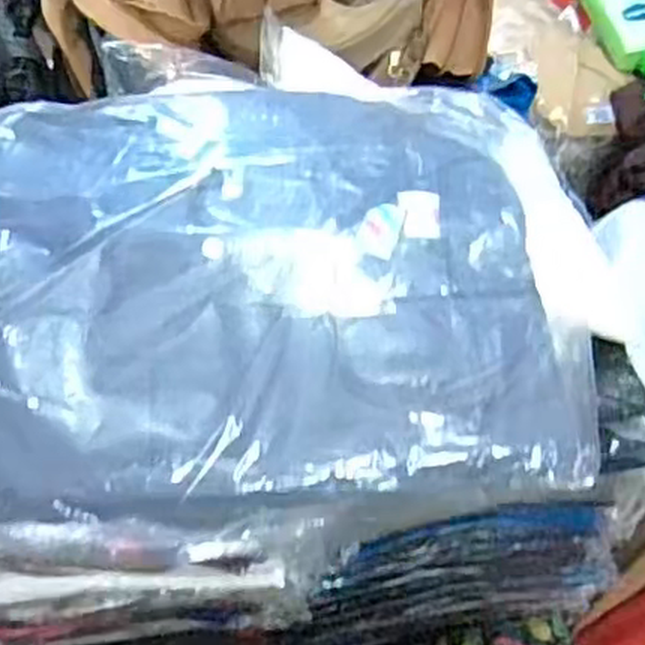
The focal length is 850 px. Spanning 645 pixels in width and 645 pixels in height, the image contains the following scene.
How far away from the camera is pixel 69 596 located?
1.860 feet

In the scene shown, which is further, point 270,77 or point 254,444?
point 270,77

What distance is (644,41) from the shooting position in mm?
1008

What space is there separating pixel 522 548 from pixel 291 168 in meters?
0.429

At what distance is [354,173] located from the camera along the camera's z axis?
541 millimetres

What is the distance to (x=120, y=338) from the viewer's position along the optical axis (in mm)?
467

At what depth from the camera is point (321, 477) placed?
463 millimetres

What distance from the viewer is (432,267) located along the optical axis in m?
0.512

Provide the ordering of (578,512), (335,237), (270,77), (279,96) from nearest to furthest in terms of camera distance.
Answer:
1. (335,237)
2. (279,96)
3. (270,77)
4. (578,512)

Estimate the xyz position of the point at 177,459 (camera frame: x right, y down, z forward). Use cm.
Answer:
(-8.0, 7.5, 45.4)

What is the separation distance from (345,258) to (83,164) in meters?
0.182

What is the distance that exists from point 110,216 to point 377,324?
172 mm

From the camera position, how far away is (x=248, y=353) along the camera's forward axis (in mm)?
471

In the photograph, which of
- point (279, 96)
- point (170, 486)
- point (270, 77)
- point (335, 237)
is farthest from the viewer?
point (270, 77)

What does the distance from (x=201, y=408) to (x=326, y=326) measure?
85 mm

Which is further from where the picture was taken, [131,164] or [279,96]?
[279,96]

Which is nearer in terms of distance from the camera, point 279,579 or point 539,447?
point 539,447

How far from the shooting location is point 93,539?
54.1 centimetres

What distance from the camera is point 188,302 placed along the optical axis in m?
0.480

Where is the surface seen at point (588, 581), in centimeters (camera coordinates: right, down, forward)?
(25.2, 24.9, 83.7)

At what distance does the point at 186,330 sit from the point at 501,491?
0.651ft

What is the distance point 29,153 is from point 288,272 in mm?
197

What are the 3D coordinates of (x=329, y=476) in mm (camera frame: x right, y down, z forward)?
(3, 85, 465)
